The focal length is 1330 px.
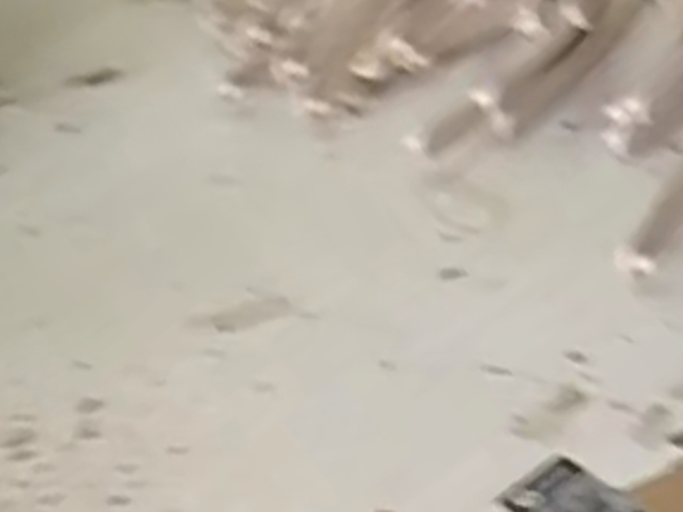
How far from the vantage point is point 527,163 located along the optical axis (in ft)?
2.134

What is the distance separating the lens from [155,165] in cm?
67.5

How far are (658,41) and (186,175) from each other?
0.293 meters

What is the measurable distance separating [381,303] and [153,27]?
0.293 m

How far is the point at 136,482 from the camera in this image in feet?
1.613

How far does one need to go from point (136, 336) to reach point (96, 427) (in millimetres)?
56

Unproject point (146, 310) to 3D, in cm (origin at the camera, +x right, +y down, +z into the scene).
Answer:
(-8.1, 2.2, 58.1)

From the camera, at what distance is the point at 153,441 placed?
0.510 m

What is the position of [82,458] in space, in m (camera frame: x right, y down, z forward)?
(-0.092, 0.072, 0.505)

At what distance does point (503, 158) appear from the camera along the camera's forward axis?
2.151 feet

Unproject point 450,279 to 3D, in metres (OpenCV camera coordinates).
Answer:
(0.048, 0.010, 0.580)

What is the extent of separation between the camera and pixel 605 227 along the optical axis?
600mm

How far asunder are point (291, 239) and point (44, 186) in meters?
0.133

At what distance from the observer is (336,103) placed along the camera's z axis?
0.692 meters

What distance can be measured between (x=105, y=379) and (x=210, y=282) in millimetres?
72

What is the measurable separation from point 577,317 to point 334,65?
224 mm

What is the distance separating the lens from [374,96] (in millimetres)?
709

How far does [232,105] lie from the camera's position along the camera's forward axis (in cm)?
70.4
